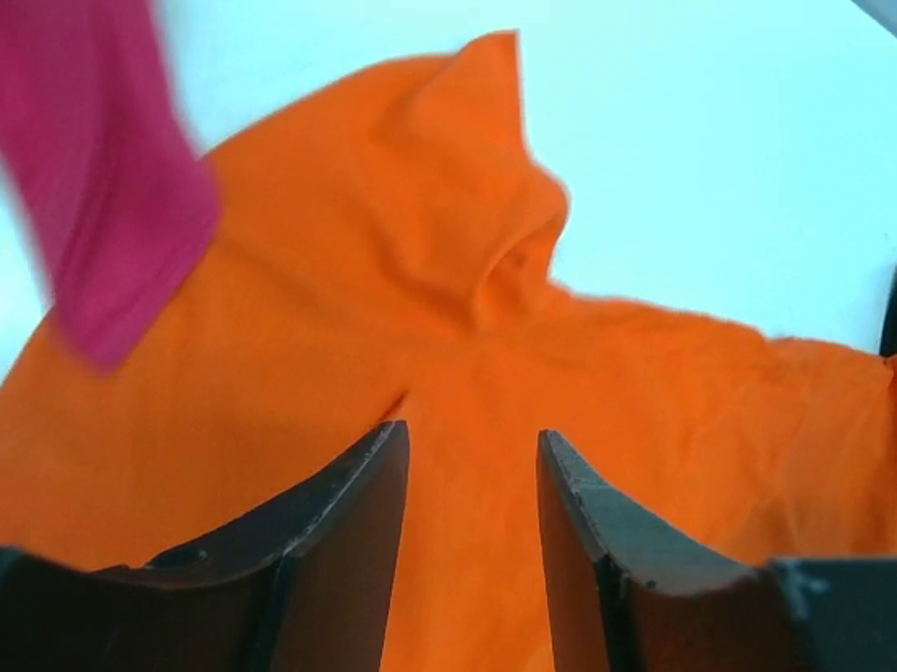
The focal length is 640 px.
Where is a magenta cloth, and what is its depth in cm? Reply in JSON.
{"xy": [75, 107], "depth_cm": 19.7}
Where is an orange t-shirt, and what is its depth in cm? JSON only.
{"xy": [369, 289], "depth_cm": 28.1}
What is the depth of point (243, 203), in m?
0.250
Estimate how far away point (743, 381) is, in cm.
41.9
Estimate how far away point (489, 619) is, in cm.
31.3
